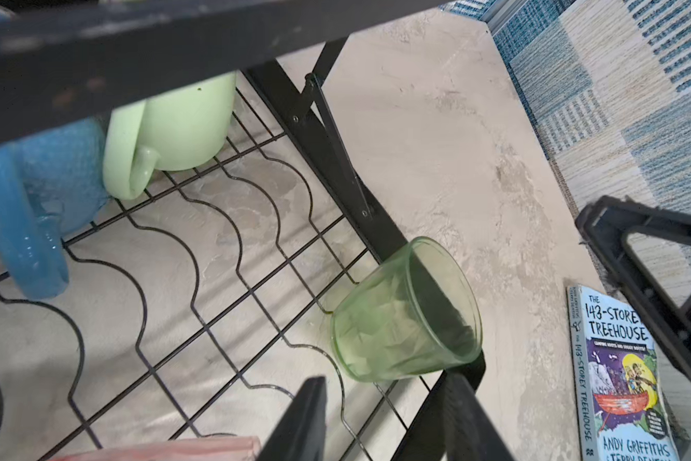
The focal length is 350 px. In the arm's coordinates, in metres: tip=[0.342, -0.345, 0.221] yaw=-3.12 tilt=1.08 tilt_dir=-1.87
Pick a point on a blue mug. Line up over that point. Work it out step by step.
Blue mug: at (22, 192)
Spot straight below the gripper: (247, 406)
Gap right in the image ~ -0.123 m
Gap up in the image ~ 0.072 m
Image right, in the arm's axes = (cos(yaw), sin(yaw)) = (cos(-3.12), sin(-3.12)) = (-1.000, -0.022)
Image up, in the arm's axes = (-sin(yaw), cos(yaw)) = (0.022, -1.000)
Move = gap right * image right + gap up * image up = -0.123 * (-1.000, -0.022) + 0.072 * (0.022, -1.000) = (0.125, -0.069) m
New position = tip + move = (0.342, -0.345) + (0.125, -0.069) = (0.467, -0.414) m
Distance to move = sqrt(0.125**2 + (-0.069)**2) = 0.143 m
Lined up before the move (within 0.02 m)? 0.143 >= 0.02, so no
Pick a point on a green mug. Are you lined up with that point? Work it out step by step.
Green mug: at (167, 132)
Spot straight below the gripper: (247, 406)
Gap right in the image ~ -0.086 m
Gap up in the image ~ 0.135 m
Image right, in the arm's axes = (cos(yaw), sin(yaw)) = (cos(-3.12), sin(-3.12)) = (-1.000, -0.022)
Image up, in the arm's axes = (-sin(yaw), cos(yaw)) = (0.022, -1.000)
Move = gap right * image right + gap up * image up = -0.086 * (-1.000, -0.022) + 0.135 * (0.022, -1.000) = (0.089, -0.133) m
New position = tip + move = (0.342, -0.345) + (0.089, -0.133) = (0.431, -0.478) m
Distance to move = sqrt(0.089**2 + (-0.133)**2) = 0.160 m
Lined up (within 0.02 m)? 0.160 >= 0.02, so no
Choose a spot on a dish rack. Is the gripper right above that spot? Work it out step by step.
Dish rack: at (181, 341)
Spot straight below the gripper: (247, 406)
Gap right in the image ~ -0.048 m
Gap up in the image ~ 0.033 m
Image right, in the arm's axes = (cos(yaw), sin(yaw)) = (cos(-3.12), sin(-3.12)) = (-1.000, -0.022)
Image up, in the arm's axes = (-sin(yaw), cos(yaw)) = (0.022, -1.000)
Move = gap right * image right + gap up * image up = -0.048 * (-1.000, -0.022) + 0.033 * (0.022, -1.000) = (0.049, -0.032) m
New position = tip + move = (0.342, -0.345) + (0.049, -0.032) = (0.391, -0.377) m
Distance to move = sqrt(0.049**2 + (-0.032)**2) = 0.059 m
Lined up (within 0.02 m)? 0.059 >= 0.02, so no
